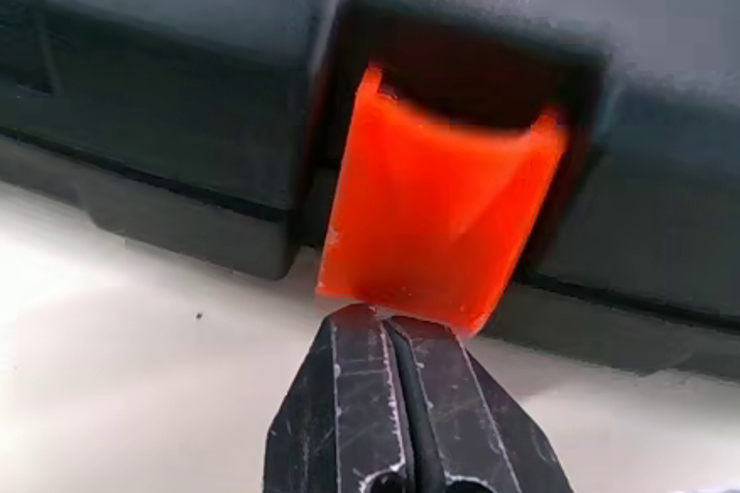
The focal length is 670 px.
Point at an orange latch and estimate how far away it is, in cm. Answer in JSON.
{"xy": [440, 196], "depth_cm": 8.2}
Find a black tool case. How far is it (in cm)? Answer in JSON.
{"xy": [151, 86], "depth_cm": 9.0}
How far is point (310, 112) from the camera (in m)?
0.088
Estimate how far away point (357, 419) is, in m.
0.067
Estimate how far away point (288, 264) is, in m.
0.126
